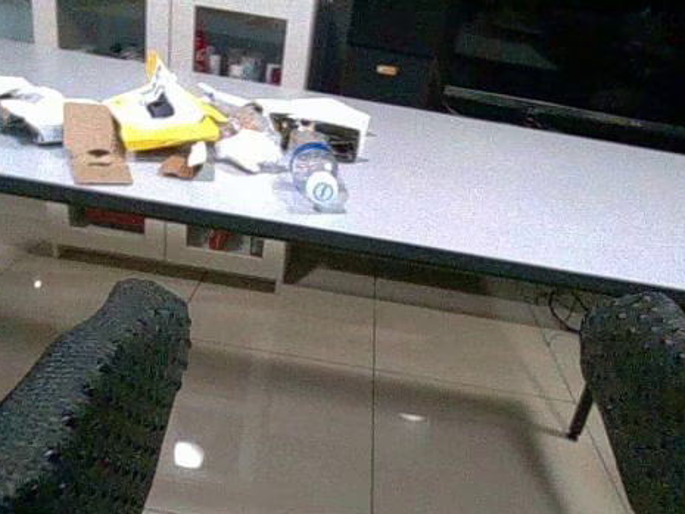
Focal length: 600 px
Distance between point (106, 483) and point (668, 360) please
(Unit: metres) roughly 0.074 metres
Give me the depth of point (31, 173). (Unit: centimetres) 58.8 centimetres from the camera.
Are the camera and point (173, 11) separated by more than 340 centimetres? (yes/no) No.
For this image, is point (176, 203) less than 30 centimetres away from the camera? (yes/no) No.
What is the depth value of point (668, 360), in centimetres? It's roughly 8.0 centimetres from the lens.
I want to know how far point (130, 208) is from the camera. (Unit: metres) I'd estimate 0.579 metres.
